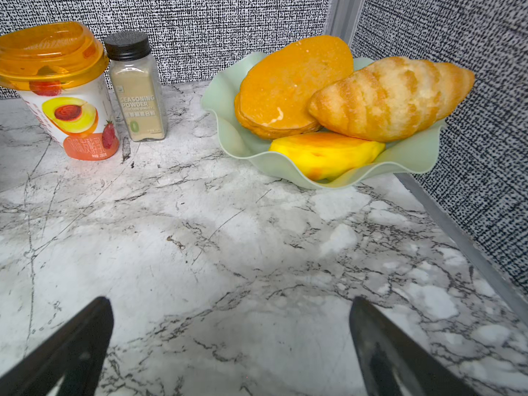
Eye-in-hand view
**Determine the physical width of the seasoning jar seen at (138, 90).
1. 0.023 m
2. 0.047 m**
2

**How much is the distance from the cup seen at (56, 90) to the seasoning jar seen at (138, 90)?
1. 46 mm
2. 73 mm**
2

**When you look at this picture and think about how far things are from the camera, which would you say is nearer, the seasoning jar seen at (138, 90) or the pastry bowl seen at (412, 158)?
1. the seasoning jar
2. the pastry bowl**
2

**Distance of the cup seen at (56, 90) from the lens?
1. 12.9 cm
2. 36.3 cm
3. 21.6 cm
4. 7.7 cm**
3

